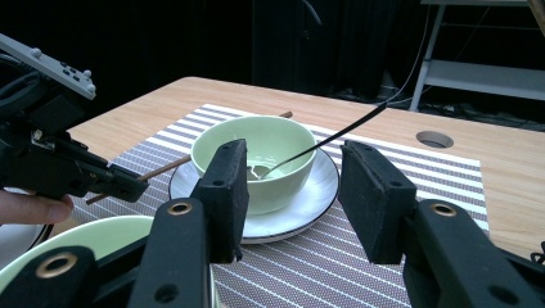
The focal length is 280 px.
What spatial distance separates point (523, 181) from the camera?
1.055ft

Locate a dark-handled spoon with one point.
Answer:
(321,143)

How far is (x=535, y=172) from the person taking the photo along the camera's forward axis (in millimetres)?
334

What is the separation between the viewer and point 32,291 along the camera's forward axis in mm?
50

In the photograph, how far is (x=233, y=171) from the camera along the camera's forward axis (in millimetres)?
84

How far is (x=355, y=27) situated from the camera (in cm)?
192.2

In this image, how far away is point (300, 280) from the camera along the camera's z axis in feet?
0.76

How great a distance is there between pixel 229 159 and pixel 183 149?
33.3cm

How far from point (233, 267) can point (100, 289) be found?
19.4 centimetres

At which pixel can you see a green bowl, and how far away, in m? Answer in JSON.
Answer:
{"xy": [253, 154], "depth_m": 0.330}

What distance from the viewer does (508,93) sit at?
1.47 metres

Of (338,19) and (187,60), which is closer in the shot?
(187,60)

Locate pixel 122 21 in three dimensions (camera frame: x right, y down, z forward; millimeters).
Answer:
(-622, -563, 1161)

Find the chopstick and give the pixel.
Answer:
[167,168]

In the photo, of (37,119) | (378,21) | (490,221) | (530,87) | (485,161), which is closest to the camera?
(37,119)

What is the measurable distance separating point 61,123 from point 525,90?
193.3 centimetres

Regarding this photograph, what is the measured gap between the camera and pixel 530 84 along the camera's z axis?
1409mm

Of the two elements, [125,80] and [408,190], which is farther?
[125,80]

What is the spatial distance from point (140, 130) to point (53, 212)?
0.854 feet

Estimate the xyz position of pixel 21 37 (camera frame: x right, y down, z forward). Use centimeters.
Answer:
(-80.5, -37.8, 89.4)
